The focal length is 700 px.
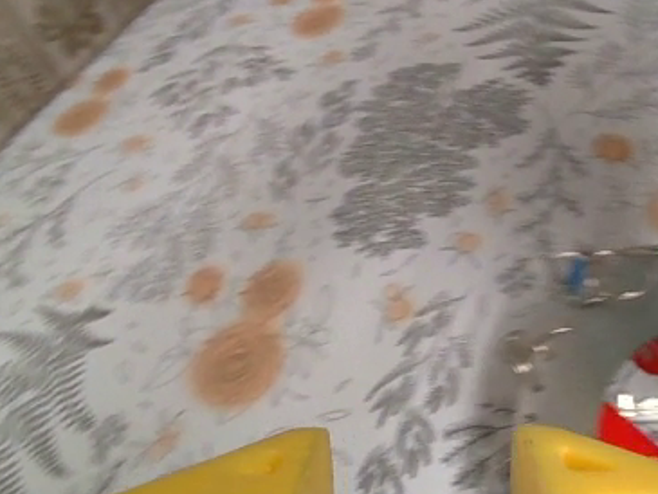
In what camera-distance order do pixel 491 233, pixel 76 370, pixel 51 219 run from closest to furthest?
pixel 491 233, pixel 76 370, pixel 51 219

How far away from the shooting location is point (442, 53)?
441 millimetres

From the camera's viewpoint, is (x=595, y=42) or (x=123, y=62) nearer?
(x=595, y=42)

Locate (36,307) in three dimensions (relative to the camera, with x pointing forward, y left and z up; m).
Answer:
(0.398, 0.156, -0.032)

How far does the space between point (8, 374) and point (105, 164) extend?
15.0 centimetres

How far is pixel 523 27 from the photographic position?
0.434m

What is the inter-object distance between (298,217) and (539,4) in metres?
0.221

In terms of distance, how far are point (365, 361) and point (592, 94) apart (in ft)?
0.651

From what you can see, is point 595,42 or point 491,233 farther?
point 595,42

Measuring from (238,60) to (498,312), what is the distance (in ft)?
0.958

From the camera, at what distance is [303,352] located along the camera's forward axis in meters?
0.325

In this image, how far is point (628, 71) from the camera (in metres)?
0.379

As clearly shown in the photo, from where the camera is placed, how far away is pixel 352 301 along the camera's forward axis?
1.099 feet

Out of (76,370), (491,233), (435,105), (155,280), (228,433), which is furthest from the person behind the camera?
(435,105)

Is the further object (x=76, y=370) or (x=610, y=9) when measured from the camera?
(x=610, y=9)

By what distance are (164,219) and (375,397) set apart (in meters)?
0.180

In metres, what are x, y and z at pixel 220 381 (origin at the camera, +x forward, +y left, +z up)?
(0.329, 0.048, -0.060)

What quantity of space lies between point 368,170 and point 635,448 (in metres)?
0.205

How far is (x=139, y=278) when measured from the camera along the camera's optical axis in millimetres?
389

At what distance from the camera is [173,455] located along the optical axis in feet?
1.023

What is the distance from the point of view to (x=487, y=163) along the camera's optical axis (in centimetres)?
36.7

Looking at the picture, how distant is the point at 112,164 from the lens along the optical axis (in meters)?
0.464

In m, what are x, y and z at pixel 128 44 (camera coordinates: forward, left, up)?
(0.565, 0.157, 0.161)
